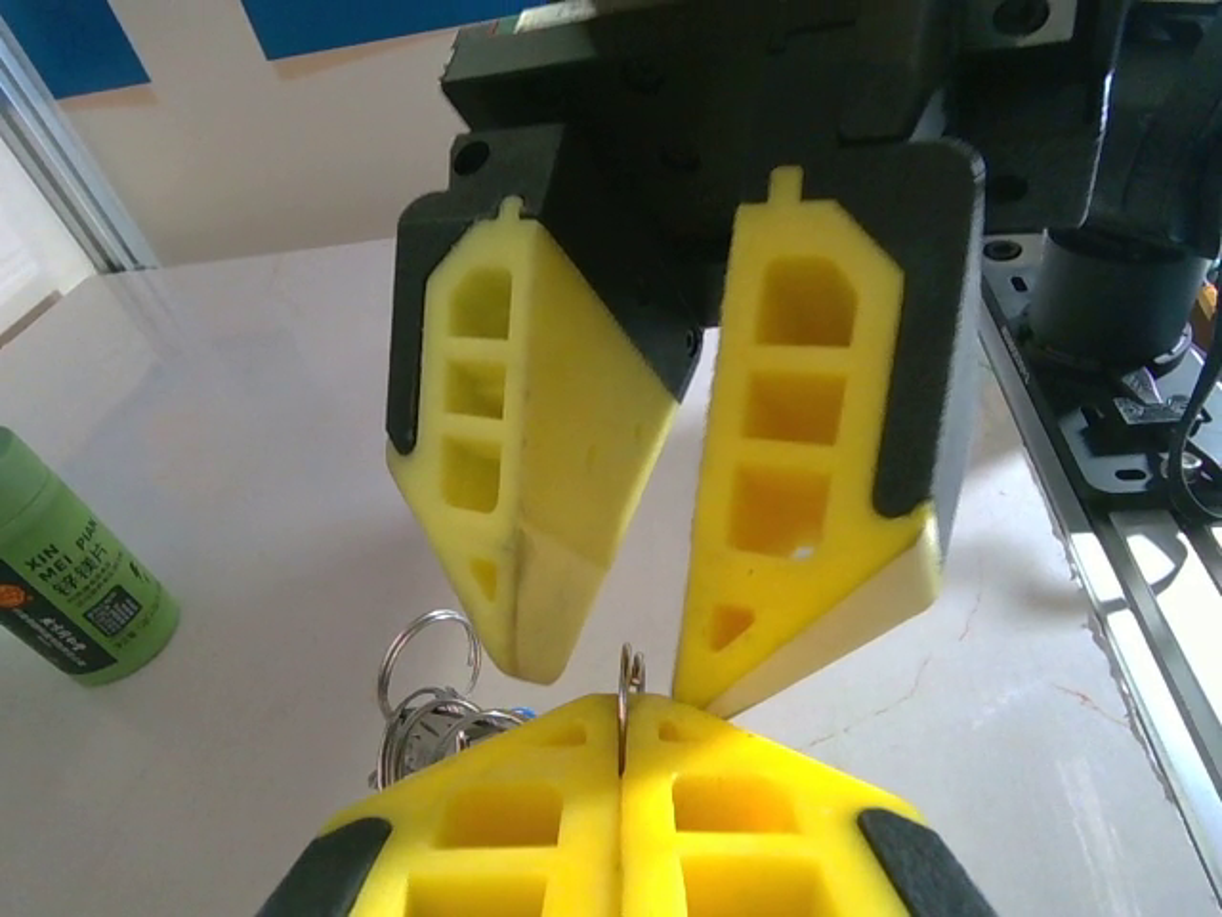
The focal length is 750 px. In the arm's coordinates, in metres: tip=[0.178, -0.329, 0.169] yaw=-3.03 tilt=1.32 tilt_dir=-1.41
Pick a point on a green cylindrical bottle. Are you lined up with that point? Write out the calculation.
Green cylindrical bottle: at (79, 597)
Where the gripper would land if it went straight down: below the picture
Gap right in the picture ≈ -0.236 m
Gap up in the picture ≈ 0.137 m
Picture right, in the arm's axes = (cos(yaw), sin(yaw)) = (cos(-3.03), sin(-3.03)) = (-0.994, -0.111)
Picture up, in the arm's axes = (-sin(yaw), cos(yaw)) = (0.111, -0.994)
Move = gap right × picture right + gap up × picture up = -0.236 × (-0.994, -0.111) + 0.137 × (0.111, -0.994) = (0.250, -0.110) m
Goal = tip + move = (0.178, -0.329) + (0.250, -0.110) = (0.428, -0.439) m
Length of the move = √(0.250² + (-0.110)²) = 0.273 m
Lined up (within 0.02 m)? 0.273 ≥ 0.02, so no
